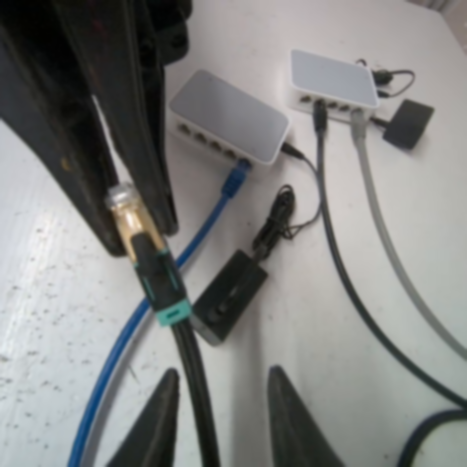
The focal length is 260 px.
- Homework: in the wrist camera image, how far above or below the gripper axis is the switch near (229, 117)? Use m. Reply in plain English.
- That's 0.066 m up, gripper frame.
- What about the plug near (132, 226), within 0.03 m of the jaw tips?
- Nope
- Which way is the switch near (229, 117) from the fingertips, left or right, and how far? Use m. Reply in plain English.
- It comes to 0.007 m to the right.
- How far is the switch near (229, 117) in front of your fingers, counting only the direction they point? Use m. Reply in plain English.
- 0.186 m along the approach axis.
